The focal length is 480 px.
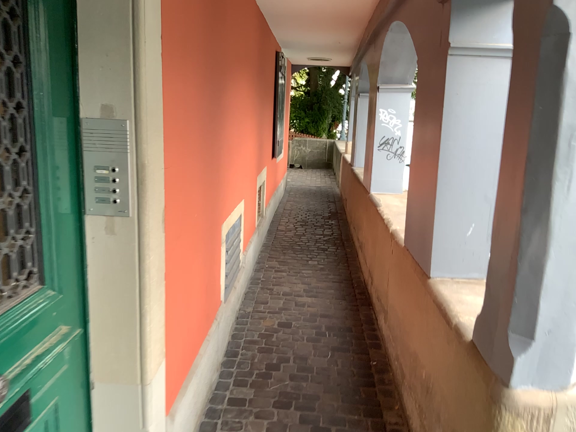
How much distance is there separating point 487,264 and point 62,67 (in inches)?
68.1

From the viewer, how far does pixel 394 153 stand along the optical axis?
417 centimetres

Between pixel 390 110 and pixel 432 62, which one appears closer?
pixel 432 62

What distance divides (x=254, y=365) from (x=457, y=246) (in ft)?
4.31

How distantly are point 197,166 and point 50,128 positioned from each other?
2.80 feet

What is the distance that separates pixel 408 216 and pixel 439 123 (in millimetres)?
573

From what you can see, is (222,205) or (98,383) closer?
(98,383)

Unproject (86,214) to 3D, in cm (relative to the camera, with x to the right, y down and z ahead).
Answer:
(-59, 0, 142)

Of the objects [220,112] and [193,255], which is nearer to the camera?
[193,255]

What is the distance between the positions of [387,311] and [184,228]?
160 centimetres

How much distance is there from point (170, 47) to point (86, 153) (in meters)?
0.44

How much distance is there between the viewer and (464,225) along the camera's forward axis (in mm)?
2062

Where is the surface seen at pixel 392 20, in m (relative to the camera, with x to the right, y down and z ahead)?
(0.76, -1.43, 3.54)

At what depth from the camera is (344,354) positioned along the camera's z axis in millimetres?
2867

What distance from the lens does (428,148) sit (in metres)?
2.12

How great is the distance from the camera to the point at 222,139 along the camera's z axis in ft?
8.50

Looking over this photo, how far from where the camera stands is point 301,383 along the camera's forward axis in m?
2.54

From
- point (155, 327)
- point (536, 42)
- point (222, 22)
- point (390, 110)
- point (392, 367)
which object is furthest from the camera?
point (390, 110)

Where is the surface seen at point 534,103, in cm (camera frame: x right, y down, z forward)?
(60, -27, 117)

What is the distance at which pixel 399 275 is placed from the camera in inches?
106

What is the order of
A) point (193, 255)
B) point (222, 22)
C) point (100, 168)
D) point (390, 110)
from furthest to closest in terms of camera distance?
1. point (390, 110)
2. point (222, 22)
3. point (193, 255)
4. point (100, 168)

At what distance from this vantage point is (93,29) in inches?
51.6

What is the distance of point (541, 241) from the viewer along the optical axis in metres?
1.21
